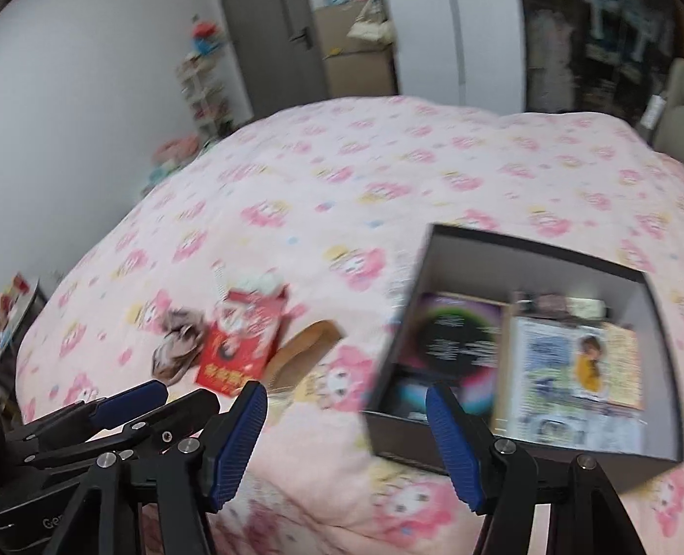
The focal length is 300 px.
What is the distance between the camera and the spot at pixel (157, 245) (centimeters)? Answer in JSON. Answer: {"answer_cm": 57.5}
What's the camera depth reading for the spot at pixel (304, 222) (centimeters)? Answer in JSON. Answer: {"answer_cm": 53.8}
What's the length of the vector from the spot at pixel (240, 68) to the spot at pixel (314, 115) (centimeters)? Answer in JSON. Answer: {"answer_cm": 201.1}
